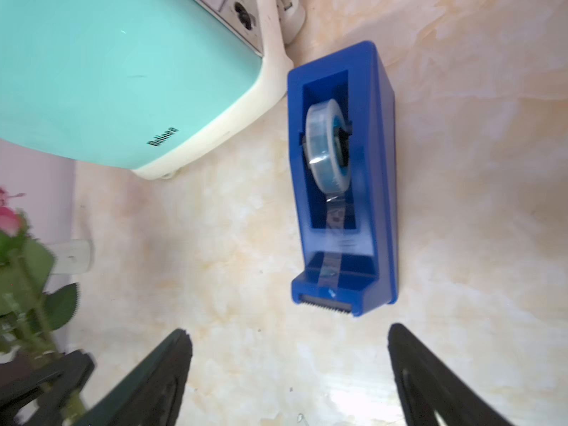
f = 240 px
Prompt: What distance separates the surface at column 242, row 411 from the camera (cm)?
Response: 25.3

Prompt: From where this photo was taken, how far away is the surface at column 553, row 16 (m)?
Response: 0.138

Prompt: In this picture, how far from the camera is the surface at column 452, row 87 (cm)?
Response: 16.5

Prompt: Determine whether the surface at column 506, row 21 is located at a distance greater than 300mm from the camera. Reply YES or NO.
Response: NO.

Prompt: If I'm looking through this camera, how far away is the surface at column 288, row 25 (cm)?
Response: 22.8

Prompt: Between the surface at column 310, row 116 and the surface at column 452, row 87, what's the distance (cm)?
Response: 11.7

